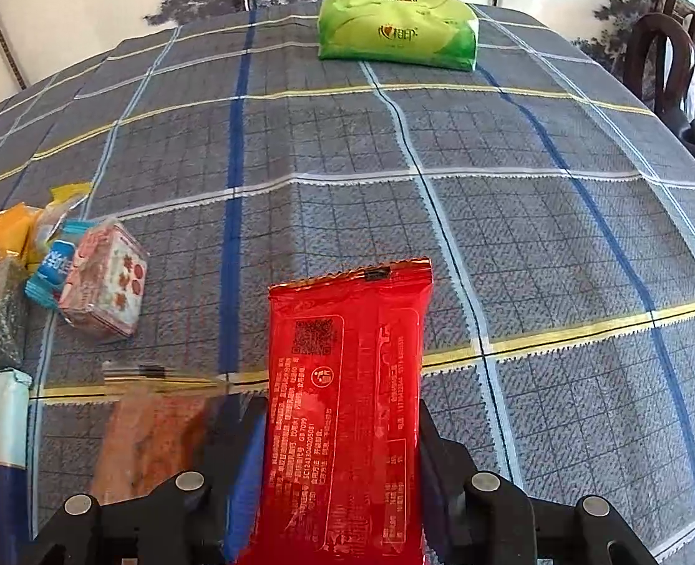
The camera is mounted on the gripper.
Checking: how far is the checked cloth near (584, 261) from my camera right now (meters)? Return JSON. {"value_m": 0.17}
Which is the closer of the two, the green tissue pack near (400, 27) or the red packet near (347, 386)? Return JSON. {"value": "red packet"}
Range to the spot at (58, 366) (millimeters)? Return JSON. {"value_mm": 144}
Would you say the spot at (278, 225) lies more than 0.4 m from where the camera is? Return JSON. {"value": false}
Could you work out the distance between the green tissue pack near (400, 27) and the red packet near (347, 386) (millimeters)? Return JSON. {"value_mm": 288}
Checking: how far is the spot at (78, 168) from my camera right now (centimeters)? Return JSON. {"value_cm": 23}
